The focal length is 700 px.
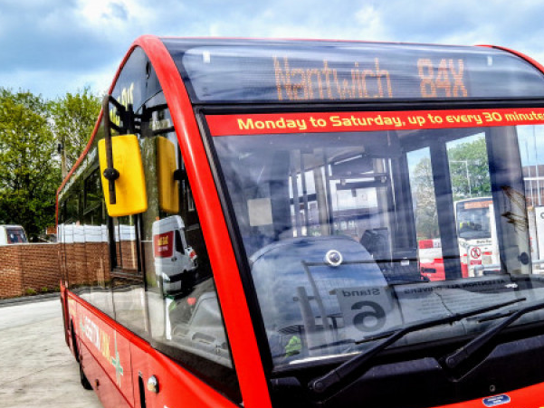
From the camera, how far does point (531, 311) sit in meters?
3.06

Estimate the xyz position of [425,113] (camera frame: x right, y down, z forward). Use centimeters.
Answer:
(76, -45, 344)

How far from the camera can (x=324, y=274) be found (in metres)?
3.01

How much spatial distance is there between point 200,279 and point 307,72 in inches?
43.3

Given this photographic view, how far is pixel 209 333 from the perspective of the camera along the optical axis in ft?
9.79

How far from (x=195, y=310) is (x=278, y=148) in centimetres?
81

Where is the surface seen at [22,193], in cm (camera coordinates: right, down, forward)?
(-1587, -64, 4682)

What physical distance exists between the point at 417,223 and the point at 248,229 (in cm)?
97

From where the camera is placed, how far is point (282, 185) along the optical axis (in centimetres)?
308

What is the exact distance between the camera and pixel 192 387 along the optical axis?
301cm

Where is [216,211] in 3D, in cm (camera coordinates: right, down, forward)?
(-22, 3, 290)

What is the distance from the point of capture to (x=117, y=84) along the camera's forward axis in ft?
14.9

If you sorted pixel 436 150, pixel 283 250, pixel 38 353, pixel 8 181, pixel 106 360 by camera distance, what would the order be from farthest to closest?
1. pixel 8 181
2. pixel 38 353
3. pixel 106 360
4. pixel 436 150
5. pixel 283 250

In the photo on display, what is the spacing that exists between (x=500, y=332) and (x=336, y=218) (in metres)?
0.94

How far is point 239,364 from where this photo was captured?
2685 mm

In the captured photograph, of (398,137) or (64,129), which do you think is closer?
(398,137)

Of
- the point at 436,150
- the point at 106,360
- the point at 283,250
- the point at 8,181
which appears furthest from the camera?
the point at 8,181

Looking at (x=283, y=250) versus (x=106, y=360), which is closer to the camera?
(x=283, y=250)

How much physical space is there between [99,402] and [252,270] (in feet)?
21.1

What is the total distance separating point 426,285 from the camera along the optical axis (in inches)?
123

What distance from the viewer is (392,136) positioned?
3.40 m

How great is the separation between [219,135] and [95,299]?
12.6ft

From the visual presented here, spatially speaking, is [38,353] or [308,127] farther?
[38,353]
